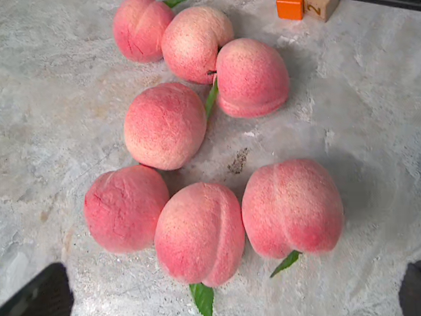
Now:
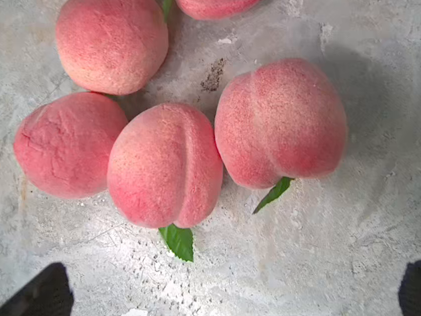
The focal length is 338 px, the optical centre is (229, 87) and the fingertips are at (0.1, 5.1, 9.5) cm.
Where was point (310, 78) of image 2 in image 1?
[318, 176]
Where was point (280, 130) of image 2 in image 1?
[295, 213]
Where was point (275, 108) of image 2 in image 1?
[292, 196]
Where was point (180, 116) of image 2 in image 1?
[218, 193]
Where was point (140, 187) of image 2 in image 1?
[185, 247]
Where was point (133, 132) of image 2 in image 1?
[181, 203]
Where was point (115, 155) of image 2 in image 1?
[165, 220]
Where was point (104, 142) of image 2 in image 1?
[154, 208]
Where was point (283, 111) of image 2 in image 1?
[297, 199]
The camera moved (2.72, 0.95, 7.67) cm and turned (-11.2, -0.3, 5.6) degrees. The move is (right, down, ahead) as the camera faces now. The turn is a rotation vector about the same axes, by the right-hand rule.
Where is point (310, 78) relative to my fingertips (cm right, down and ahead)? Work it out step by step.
Same point in image 1: (318, 176)
Lens distortion: small, but non-square pixels can throw off triangulation
Estimated depth ~ 18.9 cm
Right of the camera = (x - centre x) * depth / focal length = (310 - 229) * 18.9 / 338 = 4.5 cm
Down from the camera = (y - centre y) * depth / focal length = (78 - 87) * 18.9 / 338 = -0.5 cm
Offset = (right, down, depth) - fingertips = (4.5, -0.5, 18.9) - (0.1, 5.1, 9.5) = (4.4, -5.6, 9.4) cm
Would the fingertips close on that exact spot? no
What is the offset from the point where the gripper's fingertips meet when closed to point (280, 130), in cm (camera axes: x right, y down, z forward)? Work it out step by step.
Same point in image 1: (295, 213)
Lens distortion: small, but non-square pixels can throw off triangulation
Estimated depth ~ 18.0 cm
Right of the camera ~ 2.7 cm
Down from the camera ~ 2.1 cm
Offset = (right, down, depth) - fingertips = (2.7, 2.1, 18.0) - (0.1, 5.1, 9.5) = (2.6, -3.0, 8.5) cm
Would the fingertips close on that exact spot? no
